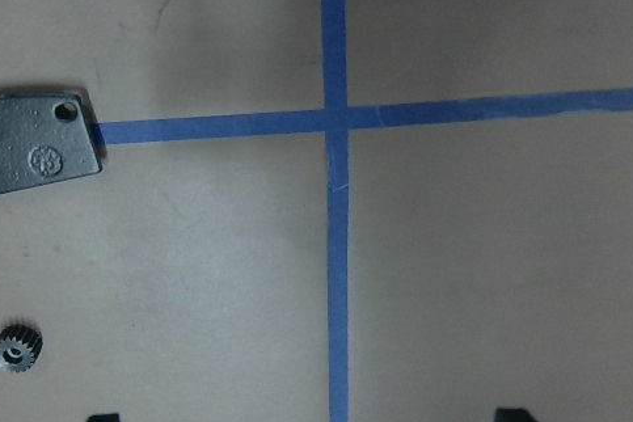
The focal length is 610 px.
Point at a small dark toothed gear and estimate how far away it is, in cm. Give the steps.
Position in the image: (15, 351)
Edge pixels: (3, 370), (30, 328)
Size in pixels = √((30 − 3)² + (370 − 328)²) = 50 px
Actual size ≈ 2.4 cm
Distance from the camera = focal length × actual size / size in pixels = 610 × 2.4 / 50 = 29.3 cm
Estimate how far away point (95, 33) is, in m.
0.250
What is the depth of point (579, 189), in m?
0.279
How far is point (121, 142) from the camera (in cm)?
26.8
